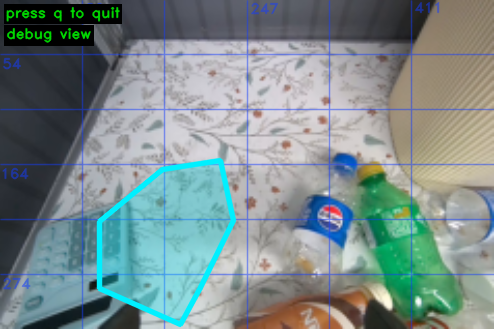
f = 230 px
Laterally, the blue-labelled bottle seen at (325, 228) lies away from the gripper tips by 0.080 m right.
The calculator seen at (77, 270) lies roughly 0.271 m from the fingertips.
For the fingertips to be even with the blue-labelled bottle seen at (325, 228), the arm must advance 0.128 m.
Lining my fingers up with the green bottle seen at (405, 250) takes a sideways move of 0.156 m right.
